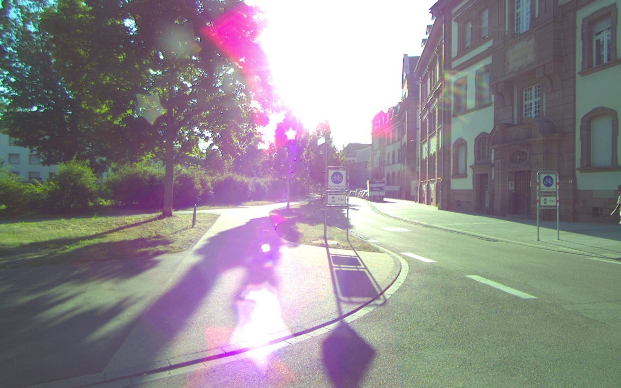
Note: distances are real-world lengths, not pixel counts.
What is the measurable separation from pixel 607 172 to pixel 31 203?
2598 cm

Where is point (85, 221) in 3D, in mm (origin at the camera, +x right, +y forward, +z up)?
(-7464, 12383, -878)

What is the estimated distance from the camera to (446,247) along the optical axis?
10.4 m

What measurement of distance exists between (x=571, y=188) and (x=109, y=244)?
65.4 ft

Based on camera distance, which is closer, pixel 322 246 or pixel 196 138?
pixel 322 246

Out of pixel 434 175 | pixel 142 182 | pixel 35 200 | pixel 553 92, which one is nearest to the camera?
pixel 35 200

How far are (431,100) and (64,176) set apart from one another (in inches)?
1254

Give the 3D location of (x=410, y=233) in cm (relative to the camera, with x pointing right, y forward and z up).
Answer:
(338, 1346, -129)

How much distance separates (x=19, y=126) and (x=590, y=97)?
54.3 m

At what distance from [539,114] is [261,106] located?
14.3 metres

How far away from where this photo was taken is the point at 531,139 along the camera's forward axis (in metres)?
20.3

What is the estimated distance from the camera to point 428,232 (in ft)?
45.0

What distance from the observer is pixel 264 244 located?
9.11 meters

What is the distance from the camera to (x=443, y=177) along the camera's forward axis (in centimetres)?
2965

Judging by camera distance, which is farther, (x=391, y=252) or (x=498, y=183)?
(x=498, y=183)

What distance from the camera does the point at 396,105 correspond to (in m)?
75.4

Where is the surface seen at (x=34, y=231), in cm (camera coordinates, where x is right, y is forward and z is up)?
(-752, 1011, -99)

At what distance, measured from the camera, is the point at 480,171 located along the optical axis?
26.5 meters

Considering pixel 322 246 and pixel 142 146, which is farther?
pixel 142 146

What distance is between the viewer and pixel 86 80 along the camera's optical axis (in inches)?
564

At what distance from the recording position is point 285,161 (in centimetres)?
2576

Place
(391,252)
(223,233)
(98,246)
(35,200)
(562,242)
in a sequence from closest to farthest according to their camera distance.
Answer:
(98,246) → (391,252) → (223,233) → (562,242) → (35,200)

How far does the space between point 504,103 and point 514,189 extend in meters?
4.90
